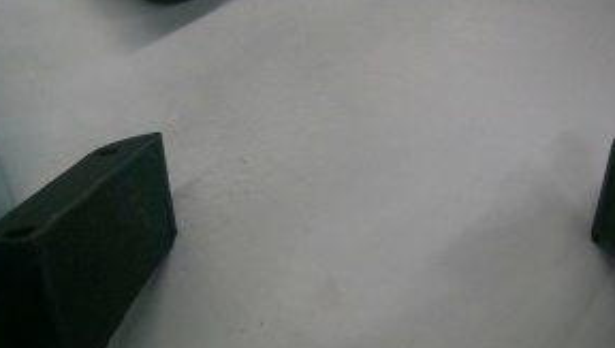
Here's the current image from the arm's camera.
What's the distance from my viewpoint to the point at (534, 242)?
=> roughly 9.5 centimeters
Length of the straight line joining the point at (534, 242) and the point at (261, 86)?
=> roughly 7.2 centimeters
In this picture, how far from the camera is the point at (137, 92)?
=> roughly 11.5 centimeters
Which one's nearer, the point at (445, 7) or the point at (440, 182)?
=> the point at (440, 182)
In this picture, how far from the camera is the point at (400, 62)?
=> roughly 11.5 centimeters
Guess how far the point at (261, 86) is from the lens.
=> roughly 11.4 centimeters
